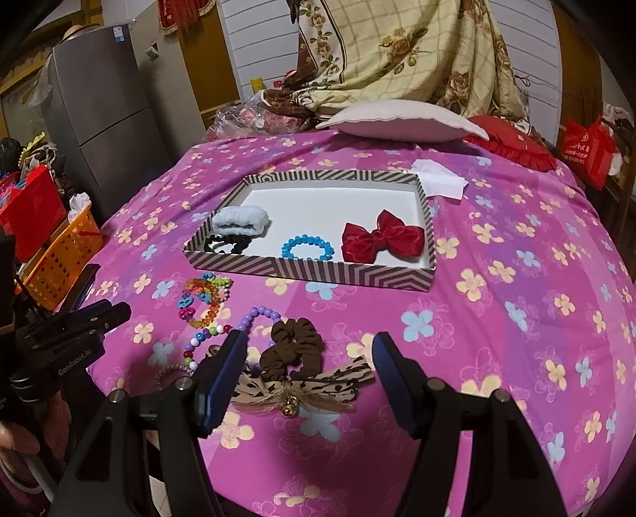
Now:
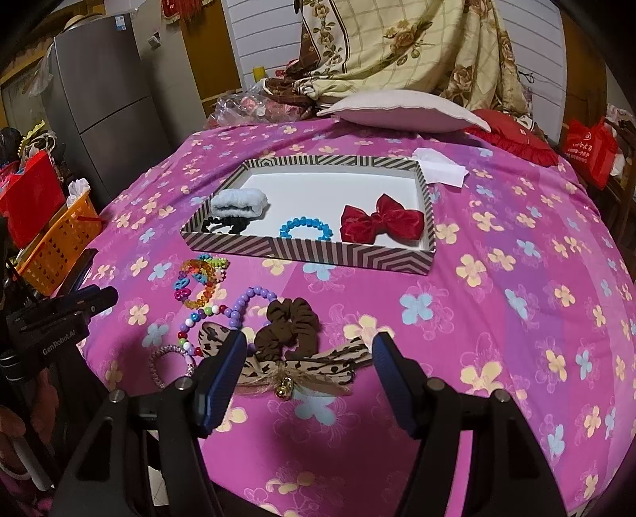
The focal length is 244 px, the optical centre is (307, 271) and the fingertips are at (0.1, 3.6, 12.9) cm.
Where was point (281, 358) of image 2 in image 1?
[286, 377]
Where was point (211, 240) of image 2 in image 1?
[214, 259]
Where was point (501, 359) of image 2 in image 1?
[500, 372]
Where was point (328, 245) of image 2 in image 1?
[330, 265]
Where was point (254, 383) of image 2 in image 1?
[261, 402]
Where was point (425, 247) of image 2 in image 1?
[426, 265]
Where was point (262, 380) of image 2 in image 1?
[268, 399]
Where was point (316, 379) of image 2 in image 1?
[320, 397]
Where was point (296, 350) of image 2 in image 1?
[301, 369]
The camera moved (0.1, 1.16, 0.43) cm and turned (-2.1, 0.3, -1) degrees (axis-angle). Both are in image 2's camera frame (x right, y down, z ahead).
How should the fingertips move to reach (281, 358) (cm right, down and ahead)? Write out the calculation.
Same point in image 1: (286, 377)
Lens distortion: small
Without the rotation = (286, 377) rotated by (2.1, -0.3, 1) degrees = (283, 366)
Shift in y = 366 - 358 = 8 px, too small to triangulate
Depth: about 21.0 cm
Right of the camera: about -2.3 cm
Down from the camera: about 7.8 cm
Offset = (right, down, depth) - fingertips = (-2.3, 7.8, 21.0) - (0.1, 3.6, 12.9) = (-2.4, 4.2, 8.1) cm
Between the fingers? no
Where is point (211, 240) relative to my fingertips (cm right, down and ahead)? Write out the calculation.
Same point in image 1: (214, 259)
Lens distortion: small
Without the rotation = (214, 259) rotated by (2.1, -0.3, 1) degrees = (213, 248)
Shift in y = 248 - 240 = 8 px, too small to triangulate
Depth: about 30.0 cm
Right of the camera: about -12.5 cm
Down from the camera: about -4.1 cm
Offset = (right, down, depth) - fingertips = (-12.5, -4.1, 30.0) - (0.1, 3.6, 12.9) = (-12.6, -7.7, 17.1) cm
Between the fingers? no
